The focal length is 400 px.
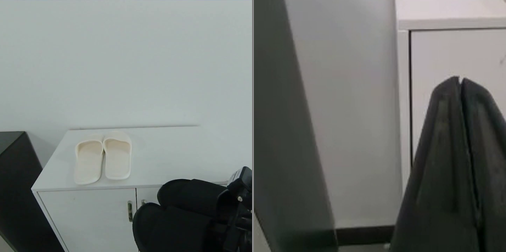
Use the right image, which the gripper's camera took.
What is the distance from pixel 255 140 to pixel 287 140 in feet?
0.358

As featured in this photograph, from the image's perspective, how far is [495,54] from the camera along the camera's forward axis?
328 millimetres

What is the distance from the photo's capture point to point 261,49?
18.43 inches

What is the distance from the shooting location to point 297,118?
591 millimetres

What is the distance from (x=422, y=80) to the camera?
35.0cm

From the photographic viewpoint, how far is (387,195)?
0.829m

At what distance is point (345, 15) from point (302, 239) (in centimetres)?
32.8

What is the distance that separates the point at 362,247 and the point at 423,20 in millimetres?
619

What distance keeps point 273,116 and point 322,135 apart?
240 millimetres

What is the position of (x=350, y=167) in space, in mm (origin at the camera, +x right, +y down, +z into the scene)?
(-53, 78, 778)

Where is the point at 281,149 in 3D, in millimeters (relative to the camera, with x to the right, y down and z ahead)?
(-121, 28, 516)

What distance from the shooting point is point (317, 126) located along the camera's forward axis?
0.714 metres

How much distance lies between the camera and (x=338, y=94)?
2.199 ft

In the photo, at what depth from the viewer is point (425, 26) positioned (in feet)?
1.024

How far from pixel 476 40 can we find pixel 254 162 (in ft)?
0.848

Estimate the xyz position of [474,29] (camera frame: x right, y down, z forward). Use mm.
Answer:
(77, -78, 312)

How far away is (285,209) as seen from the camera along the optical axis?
0.520 metres
